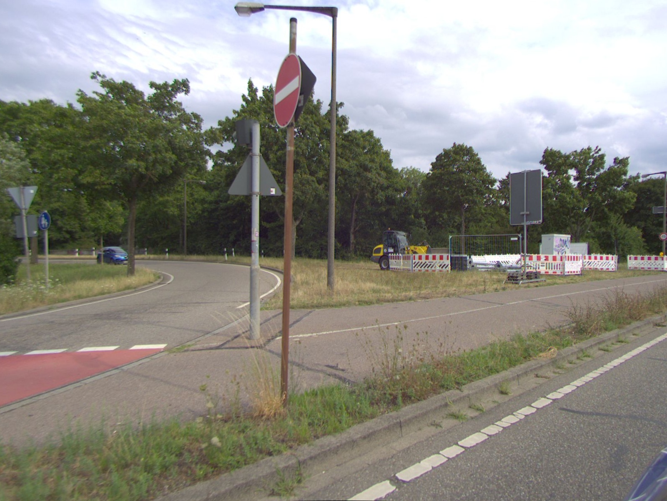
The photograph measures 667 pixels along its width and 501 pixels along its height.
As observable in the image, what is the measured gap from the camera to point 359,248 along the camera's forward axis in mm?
45664

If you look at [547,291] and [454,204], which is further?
[454,204]

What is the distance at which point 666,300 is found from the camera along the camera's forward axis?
33.6 ft

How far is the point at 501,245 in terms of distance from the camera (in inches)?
1692

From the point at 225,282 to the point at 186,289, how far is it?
3.11m

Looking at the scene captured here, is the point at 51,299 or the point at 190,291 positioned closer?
the point at 51,299

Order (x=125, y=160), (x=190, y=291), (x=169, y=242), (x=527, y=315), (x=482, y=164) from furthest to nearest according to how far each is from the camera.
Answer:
(x=169, y=242)
(x=482, y=164)
(x=125, y=160)
(x=190, y=291)
(x=527, y=315)

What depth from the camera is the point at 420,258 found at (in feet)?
72.6

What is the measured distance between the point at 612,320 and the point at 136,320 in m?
9.26

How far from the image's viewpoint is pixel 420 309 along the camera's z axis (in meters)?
9.04

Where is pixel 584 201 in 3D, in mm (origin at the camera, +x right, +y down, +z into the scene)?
(22964, -4280, 37333)

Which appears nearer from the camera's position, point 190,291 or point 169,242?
point 190,291

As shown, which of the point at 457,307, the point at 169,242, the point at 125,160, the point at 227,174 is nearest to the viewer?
the point at 457,307

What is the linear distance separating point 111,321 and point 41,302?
16.2 ft

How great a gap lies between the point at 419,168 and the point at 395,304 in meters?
54.2

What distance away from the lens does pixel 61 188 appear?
18292 mm

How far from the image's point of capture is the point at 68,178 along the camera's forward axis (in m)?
18.6

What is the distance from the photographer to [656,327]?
26.1 feet

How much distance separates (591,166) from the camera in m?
41.3

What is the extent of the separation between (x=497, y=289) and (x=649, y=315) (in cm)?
439

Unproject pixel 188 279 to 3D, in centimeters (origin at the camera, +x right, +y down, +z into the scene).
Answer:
(-712, 137, 2054)

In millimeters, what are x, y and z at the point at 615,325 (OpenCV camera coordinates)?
(4992, 1281, 7209)

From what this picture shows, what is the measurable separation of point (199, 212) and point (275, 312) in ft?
152
